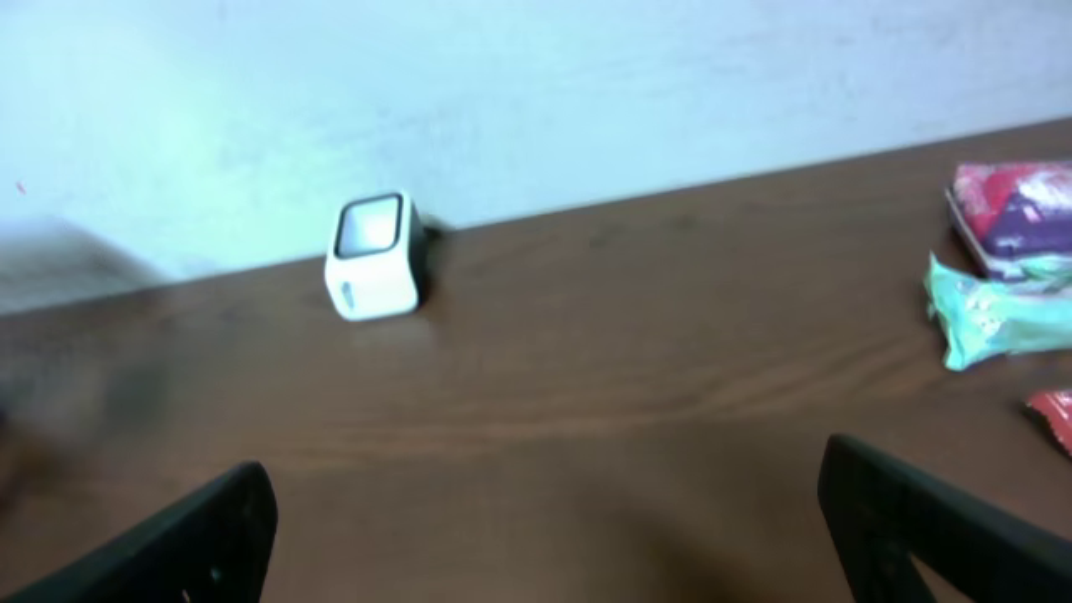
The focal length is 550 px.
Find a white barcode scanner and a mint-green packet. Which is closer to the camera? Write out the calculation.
White barcode scanner: at (377, 253), depth ≈ 52.9 cm
Mint-green packet: at (999, 317), depth ≈ 34.3 cm
Depths: 34.3 < 52.9
Closer to the camera: mint-green packet
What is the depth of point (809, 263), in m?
0.481
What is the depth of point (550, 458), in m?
0.375
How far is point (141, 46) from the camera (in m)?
0.554
